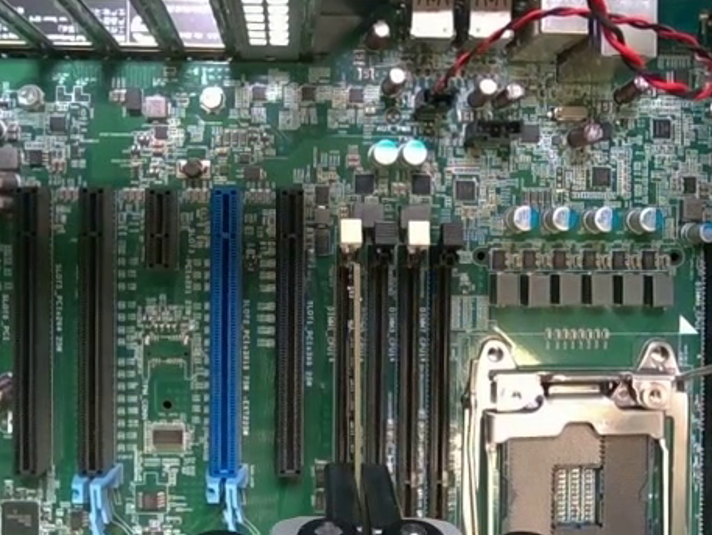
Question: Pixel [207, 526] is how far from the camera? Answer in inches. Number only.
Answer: 7.9

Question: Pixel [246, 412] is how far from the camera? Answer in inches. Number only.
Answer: 7.9

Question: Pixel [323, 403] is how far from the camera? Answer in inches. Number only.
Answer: 8.0

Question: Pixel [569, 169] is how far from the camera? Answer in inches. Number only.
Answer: 8.3

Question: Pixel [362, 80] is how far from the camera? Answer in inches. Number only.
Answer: 8.0

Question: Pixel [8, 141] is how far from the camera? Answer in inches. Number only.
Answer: 7.4

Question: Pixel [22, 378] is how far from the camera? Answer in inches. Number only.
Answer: 7.3

